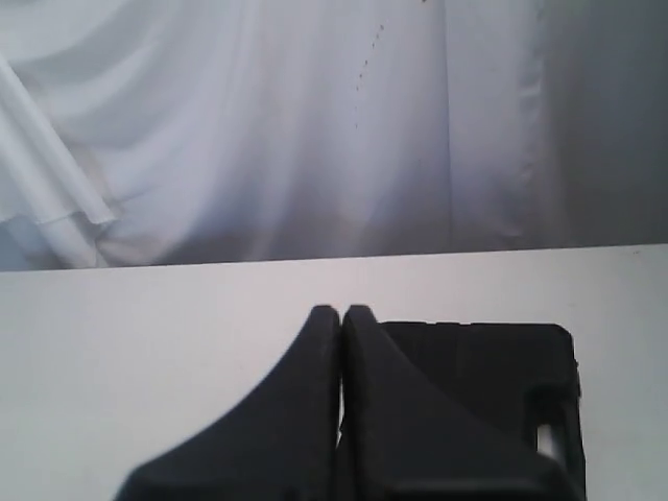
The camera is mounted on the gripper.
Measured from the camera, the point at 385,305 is 71.2 cm away.
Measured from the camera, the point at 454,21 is 71.1 cm away.
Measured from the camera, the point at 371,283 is 75.9 cm away.
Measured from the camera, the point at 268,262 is 86.6 cm away.
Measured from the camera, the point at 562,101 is 74.1 cm away.
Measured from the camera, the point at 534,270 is 69.7 cm away.
